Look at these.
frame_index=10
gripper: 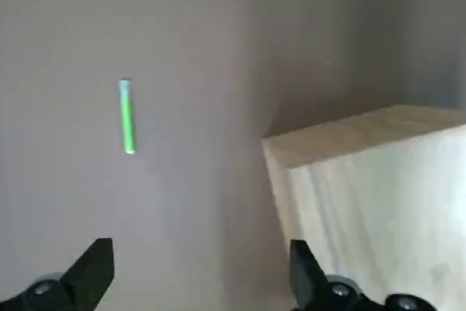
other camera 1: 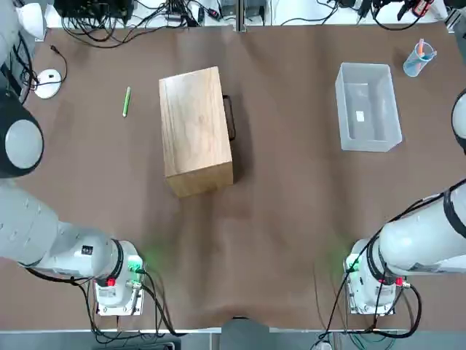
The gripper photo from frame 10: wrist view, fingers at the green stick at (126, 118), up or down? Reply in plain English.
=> That's a move up.
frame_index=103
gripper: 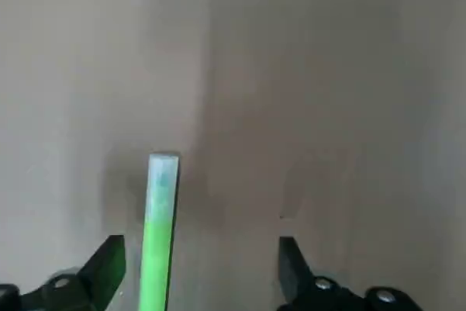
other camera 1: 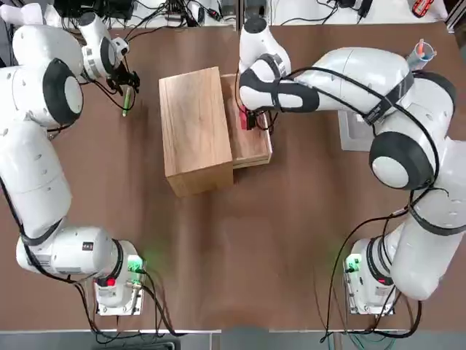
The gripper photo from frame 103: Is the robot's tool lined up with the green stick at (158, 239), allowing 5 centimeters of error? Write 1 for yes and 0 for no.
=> 1
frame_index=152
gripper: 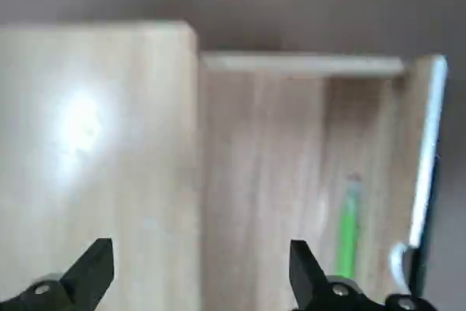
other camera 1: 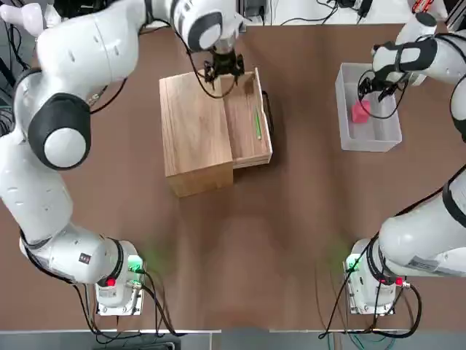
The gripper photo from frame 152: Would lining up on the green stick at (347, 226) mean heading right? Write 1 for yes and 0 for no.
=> 1
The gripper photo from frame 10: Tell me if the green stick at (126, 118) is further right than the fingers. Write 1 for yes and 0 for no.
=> 0
